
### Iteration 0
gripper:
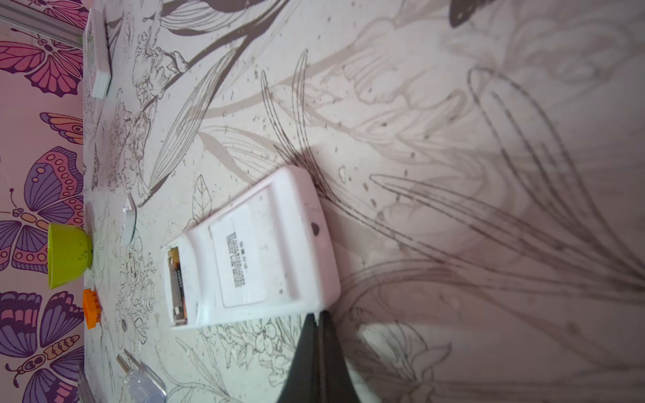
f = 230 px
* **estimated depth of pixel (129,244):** 11.1 inches
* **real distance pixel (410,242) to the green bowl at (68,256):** 22.5 inches
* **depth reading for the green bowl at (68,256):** 15.6 inches

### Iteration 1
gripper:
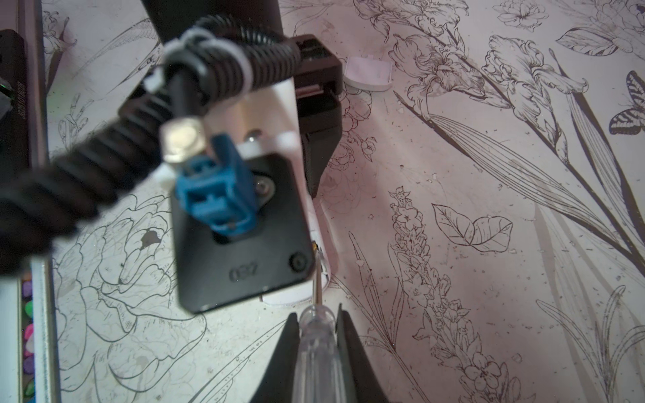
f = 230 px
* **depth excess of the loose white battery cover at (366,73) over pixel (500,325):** 3.1 inches
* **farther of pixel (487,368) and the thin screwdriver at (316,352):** Pixel (487,368)
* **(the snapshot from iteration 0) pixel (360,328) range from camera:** 3.5 inches
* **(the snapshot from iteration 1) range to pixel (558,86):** 9.5 inches
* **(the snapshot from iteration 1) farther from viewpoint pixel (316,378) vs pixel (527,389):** Pixel (527,389)
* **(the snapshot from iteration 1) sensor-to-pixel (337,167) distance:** 8.2 inches
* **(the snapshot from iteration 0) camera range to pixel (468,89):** 2.6 inches
